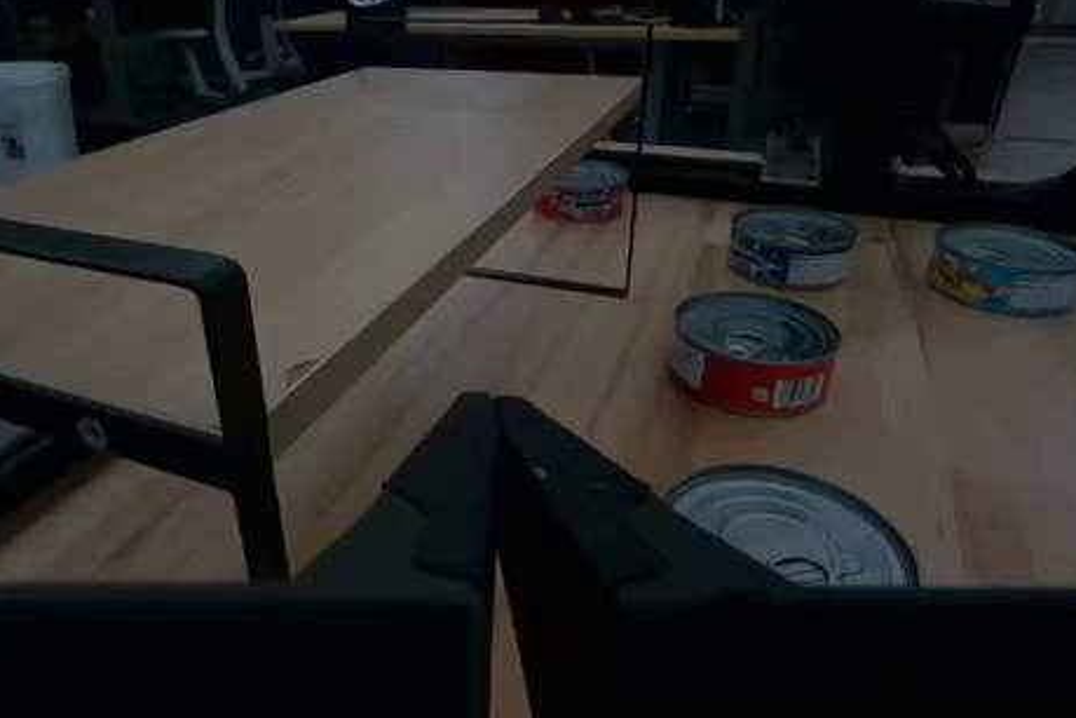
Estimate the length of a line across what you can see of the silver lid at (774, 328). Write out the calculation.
Real size ≈ 8.6 cm
Edges: (676, 328), (838, 328)
Size in pixels = 838 - 676 = 162 px
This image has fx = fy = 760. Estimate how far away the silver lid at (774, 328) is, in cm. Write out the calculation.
Distance from the camera = focal length * real size / size in pixels = 760 * 8.6 / 162 = 40.3 cm
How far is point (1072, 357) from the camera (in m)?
0.425
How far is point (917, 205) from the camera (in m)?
0.646
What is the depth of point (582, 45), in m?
3.228
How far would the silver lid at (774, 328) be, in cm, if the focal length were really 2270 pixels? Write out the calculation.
Distance from the camera = focal length * real size / size in pixels = 2270 * 8.6 / 162 = 120.5 cm
